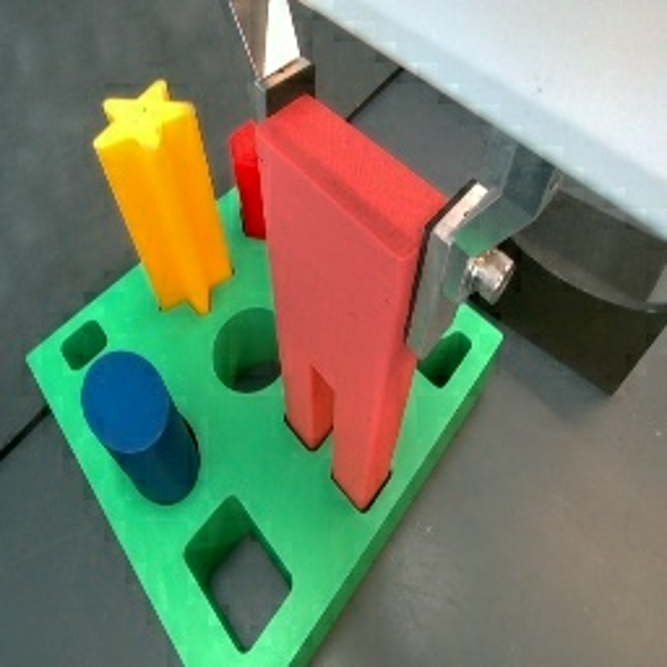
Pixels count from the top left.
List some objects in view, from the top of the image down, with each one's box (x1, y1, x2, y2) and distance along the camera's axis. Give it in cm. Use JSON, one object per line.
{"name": "yellow star-shaped block", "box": [94, 81, 193, 151], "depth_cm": 21.9}
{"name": "green board with holes", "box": [29, 190, 500, 667], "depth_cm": 23.0}
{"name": "blue cylinder", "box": [81, 352, 201, 505], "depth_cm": 19.8}

